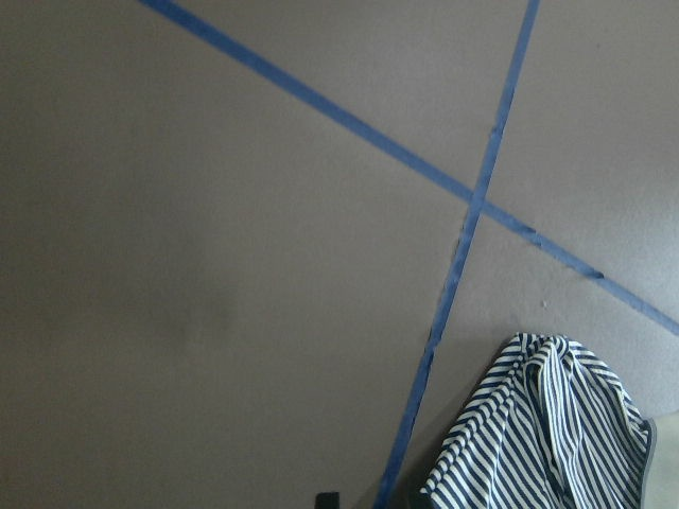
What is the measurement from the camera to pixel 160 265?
235 millimetres

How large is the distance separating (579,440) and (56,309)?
333mm

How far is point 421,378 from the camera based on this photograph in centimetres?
29.6

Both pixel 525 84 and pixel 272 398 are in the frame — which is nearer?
pixel 272 398

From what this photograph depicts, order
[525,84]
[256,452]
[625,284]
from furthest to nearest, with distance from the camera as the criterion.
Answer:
[625,284] > [525,84] > [256,452]

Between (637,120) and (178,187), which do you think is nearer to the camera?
(178,187)

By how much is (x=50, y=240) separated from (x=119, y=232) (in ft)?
0.092

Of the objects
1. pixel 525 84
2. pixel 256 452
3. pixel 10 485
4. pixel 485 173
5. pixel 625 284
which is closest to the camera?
pixel 10 485

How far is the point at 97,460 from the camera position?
21.6 cm

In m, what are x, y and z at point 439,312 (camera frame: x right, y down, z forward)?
(0.062, 0.034, 0.306)

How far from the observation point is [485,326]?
321mm

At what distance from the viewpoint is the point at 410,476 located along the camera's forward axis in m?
0.286

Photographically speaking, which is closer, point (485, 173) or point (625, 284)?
point (485, 173)

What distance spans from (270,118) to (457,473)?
0.231 m

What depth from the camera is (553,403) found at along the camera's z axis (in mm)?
329

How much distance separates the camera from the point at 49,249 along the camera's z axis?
214 millimetres

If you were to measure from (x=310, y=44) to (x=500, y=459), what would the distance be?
27.6 centimetres

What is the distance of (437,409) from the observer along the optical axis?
0.299 meters

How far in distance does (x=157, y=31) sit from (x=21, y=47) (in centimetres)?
6.0

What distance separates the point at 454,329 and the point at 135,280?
0.189m

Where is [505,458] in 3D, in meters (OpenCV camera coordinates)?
(0.105, 0.127, 0.312)

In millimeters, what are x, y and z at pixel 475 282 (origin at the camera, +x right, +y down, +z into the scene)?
(88, 16, 320)

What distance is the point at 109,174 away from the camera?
0.746 ft
